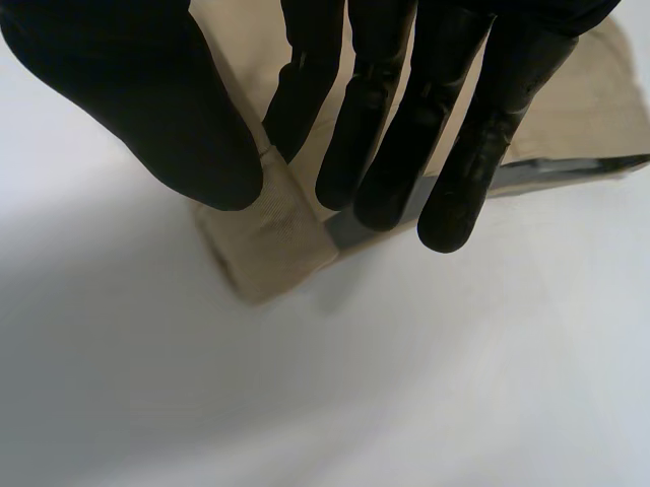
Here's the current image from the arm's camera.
Q1. For this image, determine the depth of the point at (55,237). A rough figure will do. Don't use digits.
A1. Sixteen centimetres.

Q2. what is distance of the point at (563,80) to the camera
A rough figure will do. Don't use digits.
A2. Thirty centimetres.

Q3. From the camera's point of view, is the point at (56,180) or the point at (640,346) farther away?
A3. The point at (640,346).

Q4. Which one's further back, the point at (624,348) or the point at (410,297)?
A4. The point at (624,348).

Q5. Depth to the point at (86,236), please. A rough figure will do. Don't use digits.
A5. Sixteen centimetres.

Q6. In the actual world, the point at (86,236) is how far from the point at (563,80)? A rough figure will do. Don't use digits.
A6. Thirty-three centimetres.

